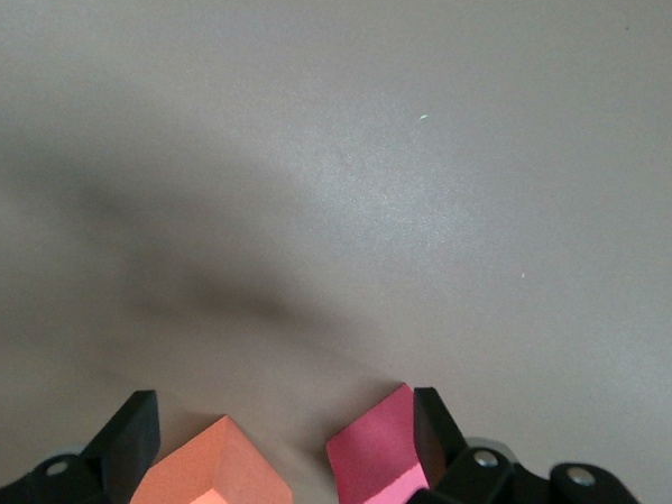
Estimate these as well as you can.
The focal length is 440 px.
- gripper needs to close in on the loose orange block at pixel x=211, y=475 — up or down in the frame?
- Down
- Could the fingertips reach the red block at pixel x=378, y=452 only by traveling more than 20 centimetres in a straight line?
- No
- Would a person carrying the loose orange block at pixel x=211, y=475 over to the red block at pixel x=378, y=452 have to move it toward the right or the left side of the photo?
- Right
